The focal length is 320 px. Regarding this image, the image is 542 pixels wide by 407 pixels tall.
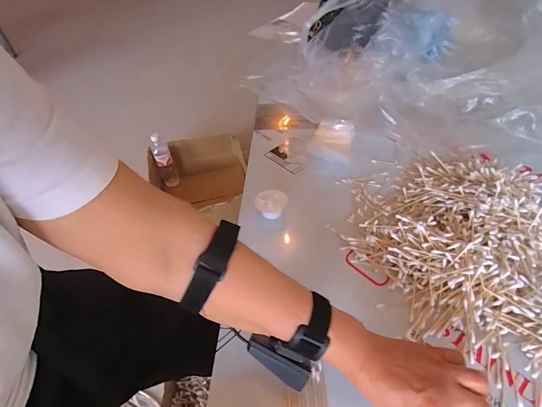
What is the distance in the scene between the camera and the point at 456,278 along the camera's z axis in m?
0.400

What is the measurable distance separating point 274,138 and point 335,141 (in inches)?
5.65

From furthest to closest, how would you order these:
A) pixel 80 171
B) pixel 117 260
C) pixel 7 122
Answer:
pixel 117 260, pixel 80 171, pixel 7 122

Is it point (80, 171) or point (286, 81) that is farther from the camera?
point (286, 81)

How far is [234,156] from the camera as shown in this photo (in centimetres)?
128.5

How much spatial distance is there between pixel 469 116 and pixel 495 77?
77mm

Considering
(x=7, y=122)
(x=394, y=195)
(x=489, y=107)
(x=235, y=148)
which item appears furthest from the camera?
(x=235, y=148)

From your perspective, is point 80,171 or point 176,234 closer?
point 80,171

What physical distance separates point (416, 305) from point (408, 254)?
0.069 metres

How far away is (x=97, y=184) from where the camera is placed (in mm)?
212

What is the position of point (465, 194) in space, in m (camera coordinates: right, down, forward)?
(0.298, -0.014, 0.484)

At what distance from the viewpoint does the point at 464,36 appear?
79.0cm

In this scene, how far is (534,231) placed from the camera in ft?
1.495

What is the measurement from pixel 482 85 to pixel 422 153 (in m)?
0.170

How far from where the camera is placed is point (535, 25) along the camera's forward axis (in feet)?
1.969

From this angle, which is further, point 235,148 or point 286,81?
point 235,148

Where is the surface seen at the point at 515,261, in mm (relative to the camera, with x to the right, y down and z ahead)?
(332, 78, 430)

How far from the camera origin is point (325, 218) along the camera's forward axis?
0.535m

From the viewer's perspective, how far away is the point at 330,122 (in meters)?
0.680

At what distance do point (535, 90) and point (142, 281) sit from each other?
71.1cm

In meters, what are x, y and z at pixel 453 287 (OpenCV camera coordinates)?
(0.231, 0.107, 0.401)

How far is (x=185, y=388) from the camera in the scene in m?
0.762

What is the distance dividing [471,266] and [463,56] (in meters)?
0.658
